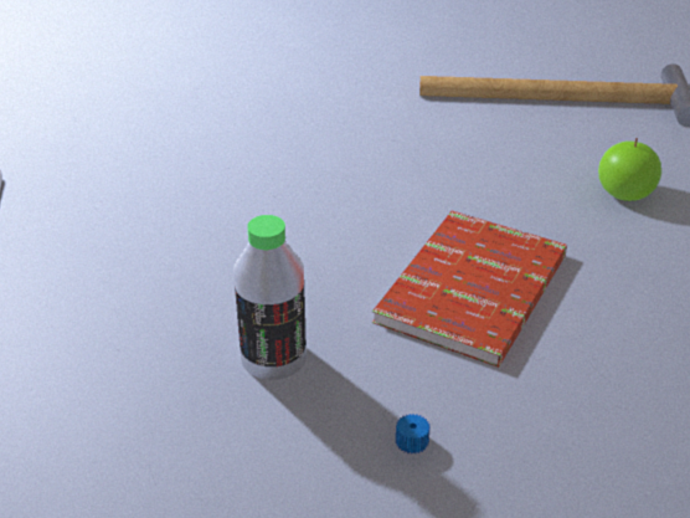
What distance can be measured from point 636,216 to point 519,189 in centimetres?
12.6

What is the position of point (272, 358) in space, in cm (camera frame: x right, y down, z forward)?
(-6.1, 8.4, 84.2)

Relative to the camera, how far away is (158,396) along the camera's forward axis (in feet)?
2.76

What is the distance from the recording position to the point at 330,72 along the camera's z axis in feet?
4.28

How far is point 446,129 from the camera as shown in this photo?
119.0cm

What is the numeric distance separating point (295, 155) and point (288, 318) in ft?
1.19

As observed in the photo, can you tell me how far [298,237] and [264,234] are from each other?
235mm

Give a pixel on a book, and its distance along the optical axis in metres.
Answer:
(470, 287), 0.935 metres

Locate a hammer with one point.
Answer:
(573, 91)

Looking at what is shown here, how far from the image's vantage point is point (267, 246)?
2.585 ft

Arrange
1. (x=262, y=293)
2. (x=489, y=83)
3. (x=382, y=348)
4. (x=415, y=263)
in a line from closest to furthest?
(x=262, y=293) → (x=382, y=348) → (x=415, y=263) → (x=489, y=83)

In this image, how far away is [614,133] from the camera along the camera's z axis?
46.61 inches

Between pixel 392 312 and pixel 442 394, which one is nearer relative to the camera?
pixel 442 394

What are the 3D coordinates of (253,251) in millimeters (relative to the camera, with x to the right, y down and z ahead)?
(-73, -6, 796)

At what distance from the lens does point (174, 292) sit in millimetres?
950

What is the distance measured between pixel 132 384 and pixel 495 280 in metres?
0.35

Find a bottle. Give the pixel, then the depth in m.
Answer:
[271,302], 0.805 m

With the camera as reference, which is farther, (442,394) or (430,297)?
(430,297)

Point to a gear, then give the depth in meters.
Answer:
(412,434), 0.785 meters

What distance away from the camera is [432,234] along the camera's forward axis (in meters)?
1.02

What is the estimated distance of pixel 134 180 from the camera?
1.10 meters
